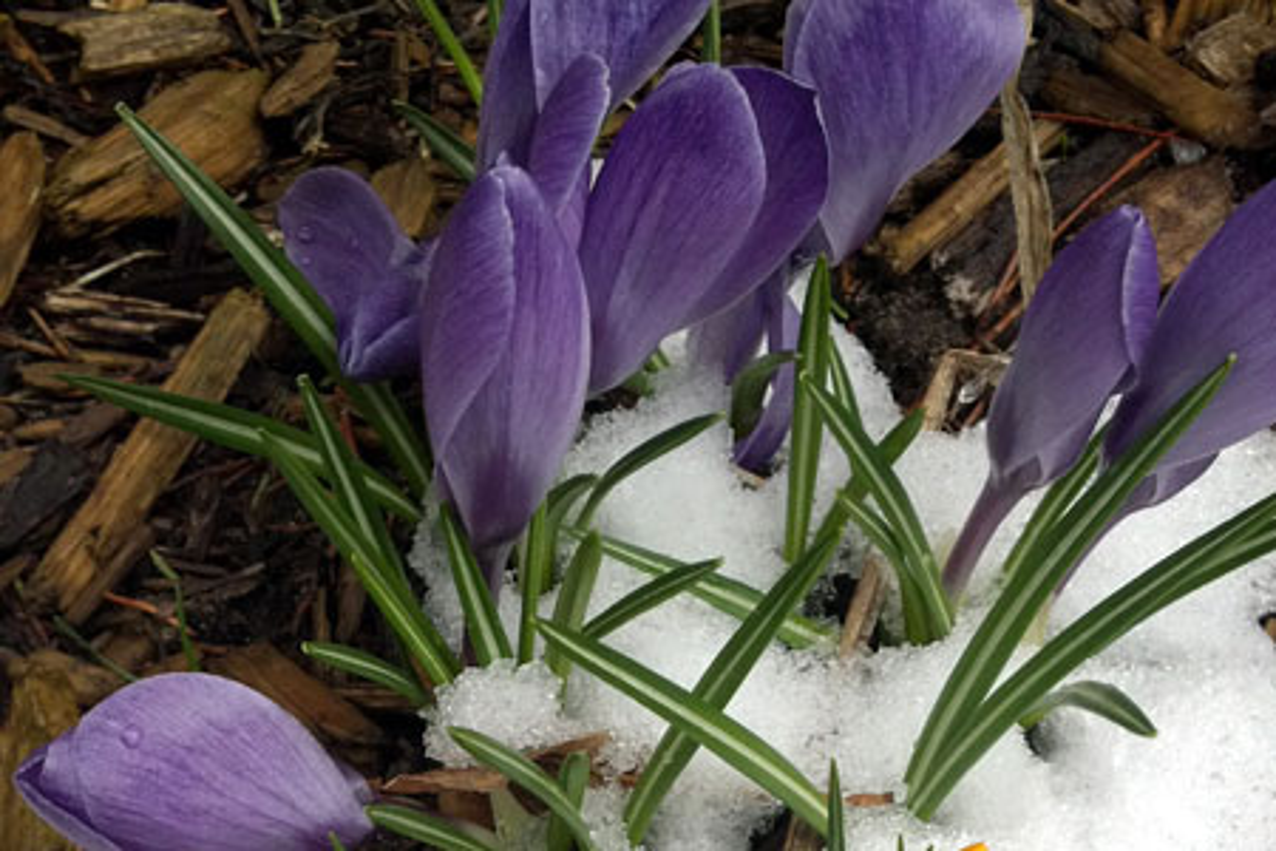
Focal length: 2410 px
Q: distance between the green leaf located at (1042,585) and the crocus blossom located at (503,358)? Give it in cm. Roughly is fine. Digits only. 7
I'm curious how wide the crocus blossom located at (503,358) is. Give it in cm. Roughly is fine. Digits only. 2
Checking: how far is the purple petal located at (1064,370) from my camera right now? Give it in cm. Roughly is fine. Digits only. 27
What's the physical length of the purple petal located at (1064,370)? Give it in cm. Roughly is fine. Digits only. 5
